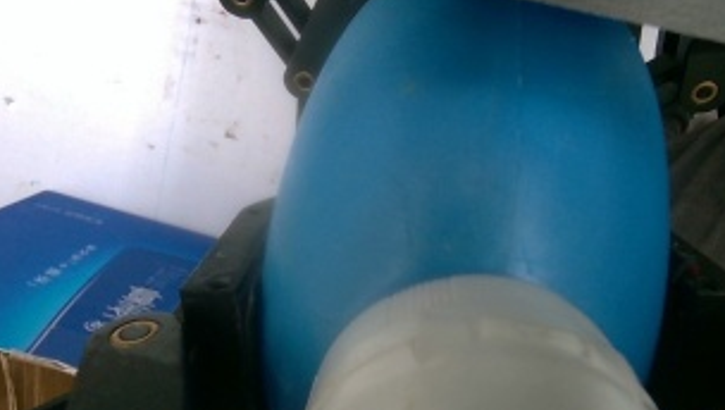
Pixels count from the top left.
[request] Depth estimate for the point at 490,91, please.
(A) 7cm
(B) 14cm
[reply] (A) 7cm
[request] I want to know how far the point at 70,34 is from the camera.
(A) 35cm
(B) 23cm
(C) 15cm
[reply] (A) 35cm
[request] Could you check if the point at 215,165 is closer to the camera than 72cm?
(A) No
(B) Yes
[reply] (B) Yes
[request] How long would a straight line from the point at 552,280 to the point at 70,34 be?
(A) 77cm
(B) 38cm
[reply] (B) 38cm
